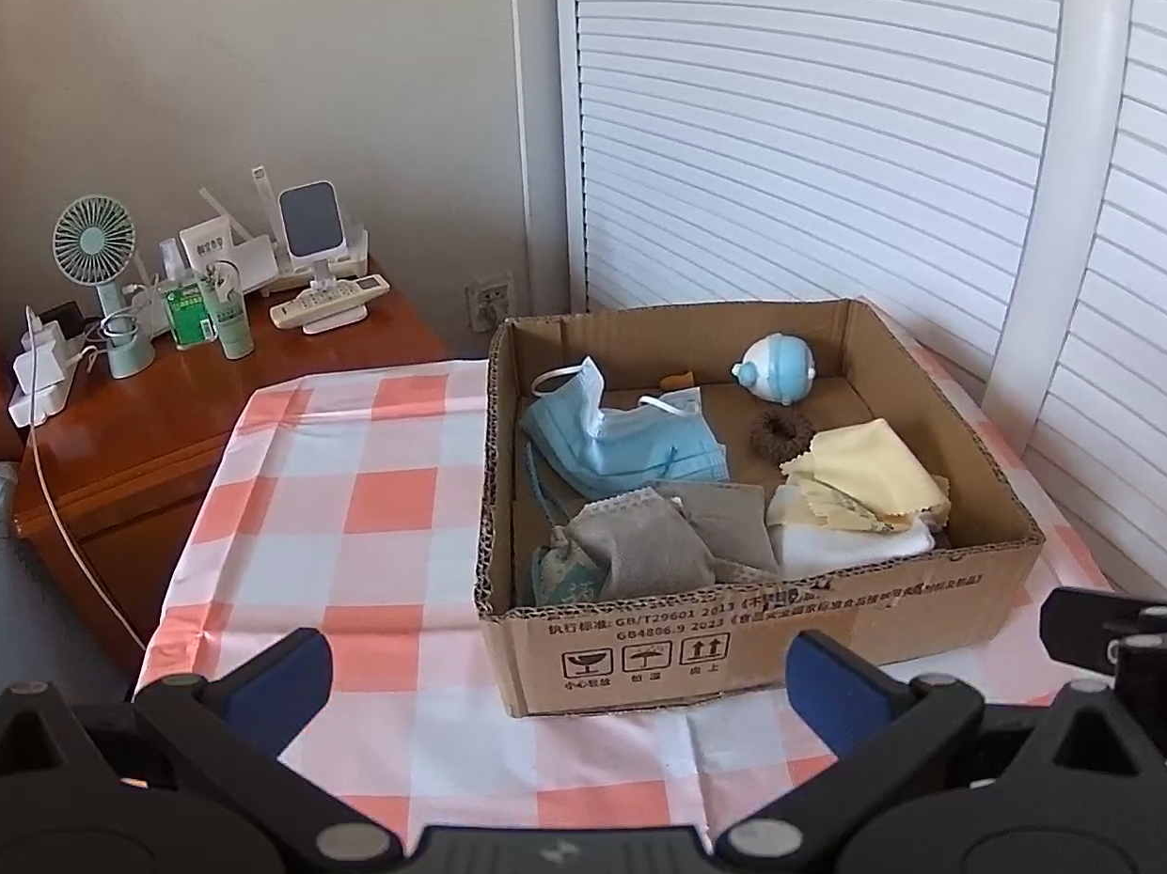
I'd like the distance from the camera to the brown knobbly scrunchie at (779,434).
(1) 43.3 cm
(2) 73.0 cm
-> (1)
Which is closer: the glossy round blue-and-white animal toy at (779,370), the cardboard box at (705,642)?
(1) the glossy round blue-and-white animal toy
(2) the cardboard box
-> (2)
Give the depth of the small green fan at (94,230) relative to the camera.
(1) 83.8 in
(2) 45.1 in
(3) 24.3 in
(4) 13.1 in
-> (3)
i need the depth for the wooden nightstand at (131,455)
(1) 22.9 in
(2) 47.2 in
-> (1)
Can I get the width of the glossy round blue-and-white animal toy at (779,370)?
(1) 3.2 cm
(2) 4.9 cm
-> (2)
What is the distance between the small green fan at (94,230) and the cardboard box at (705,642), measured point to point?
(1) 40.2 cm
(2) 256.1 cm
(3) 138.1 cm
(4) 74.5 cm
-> (4)
